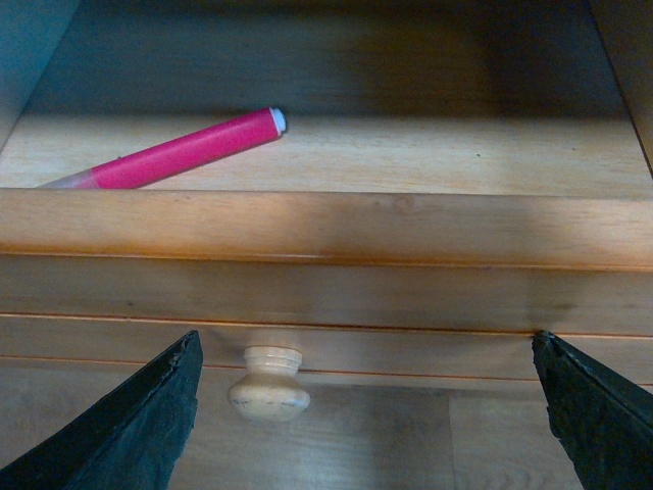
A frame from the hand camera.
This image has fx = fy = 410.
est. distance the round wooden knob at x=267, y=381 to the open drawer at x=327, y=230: 2.1 inches
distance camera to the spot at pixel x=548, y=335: 3.4 inches
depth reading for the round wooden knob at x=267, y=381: 4.1 inches
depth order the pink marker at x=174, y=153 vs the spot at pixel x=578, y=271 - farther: the pink marker at x=174, y=153
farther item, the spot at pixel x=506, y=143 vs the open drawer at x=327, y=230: the spot at pixel x=506, y=143
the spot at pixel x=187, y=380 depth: 3.5 inches
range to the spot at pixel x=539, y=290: 3.2 inches
